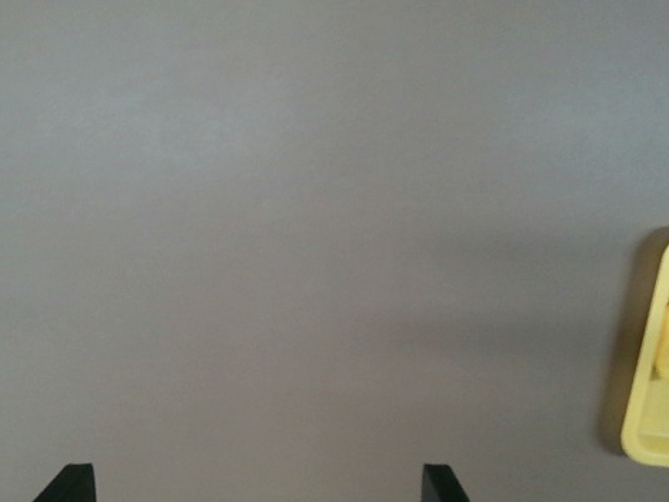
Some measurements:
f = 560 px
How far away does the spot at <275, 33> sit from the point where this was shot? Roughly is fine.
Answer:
approx. 586 millimeters
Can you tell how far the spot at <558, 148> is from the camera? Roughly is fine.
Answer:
approx. 596 millimeters
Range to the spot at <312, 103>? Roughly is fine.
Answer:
approx. 594 millimeters
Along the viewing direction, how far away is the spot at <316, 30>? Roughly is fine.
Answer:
approx. 585 millimeters
